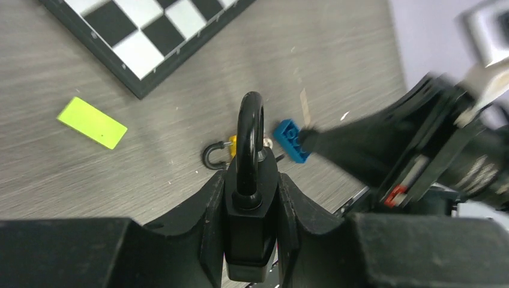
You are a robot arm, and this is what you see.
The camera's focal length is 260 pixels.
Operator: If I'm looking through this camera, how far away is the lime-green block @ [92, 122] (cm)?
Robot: 22.9 centimetres
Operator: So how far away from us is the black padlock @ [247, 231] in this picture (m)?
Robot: 0.107 metres
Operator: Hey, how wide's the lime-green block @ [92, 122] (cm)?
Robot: 2.5 centimetres
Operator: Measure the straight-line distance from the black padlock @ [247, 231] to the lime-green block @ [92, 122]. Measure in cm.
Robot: 19.5 centimetres
